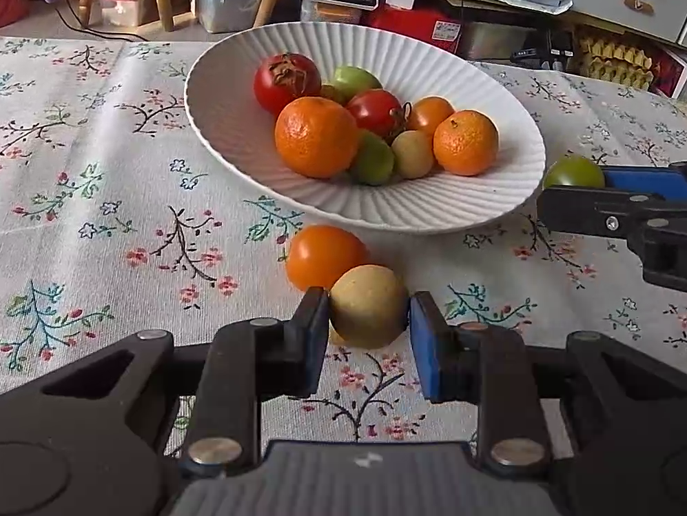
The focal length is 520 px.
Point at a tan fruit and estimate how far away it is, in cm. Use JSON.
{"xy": [368, 304], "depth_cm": 14.6}
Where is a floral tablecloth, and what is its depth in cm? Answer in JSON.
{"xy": [4, 181], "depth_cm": 22.9}
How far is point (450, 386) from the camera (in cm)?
9.7
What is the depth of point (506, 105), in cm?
32.8
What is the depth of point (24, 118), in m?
0.272
